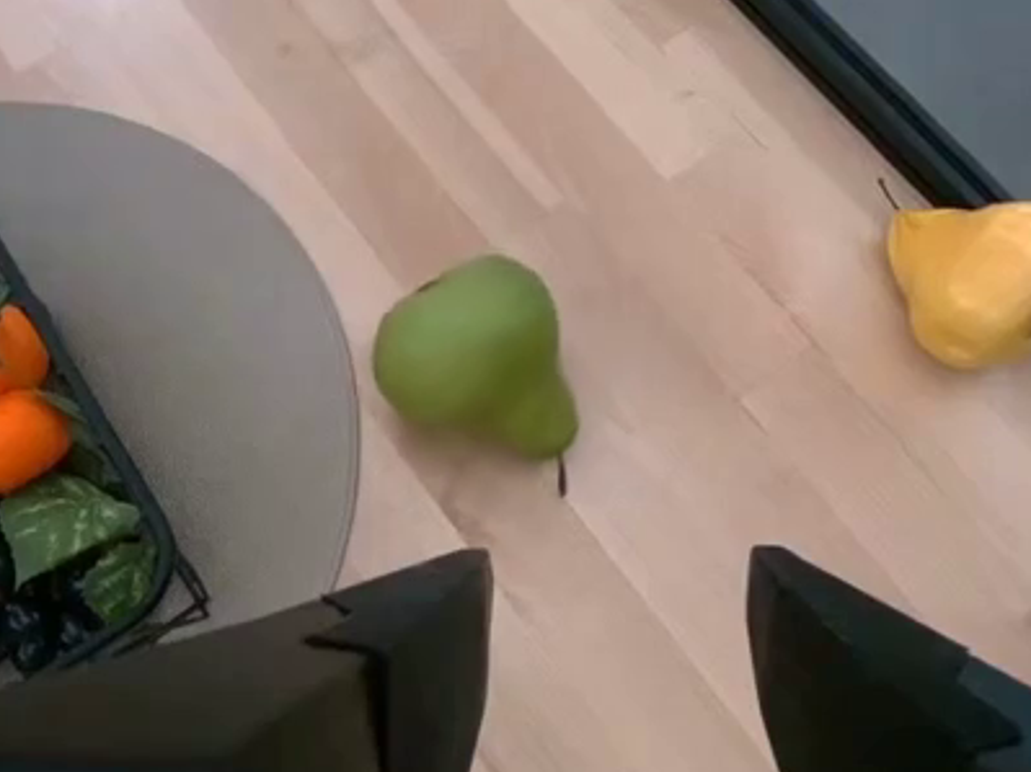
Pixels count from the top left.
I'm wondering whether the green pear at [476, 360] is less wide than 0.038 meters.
no
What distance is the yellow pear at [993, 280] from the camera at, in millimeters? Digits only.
352
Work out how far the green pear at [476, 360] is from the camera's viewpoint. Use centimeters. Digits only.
34.0
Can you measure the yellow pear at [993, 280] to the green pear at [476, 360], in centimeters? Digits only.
22.1
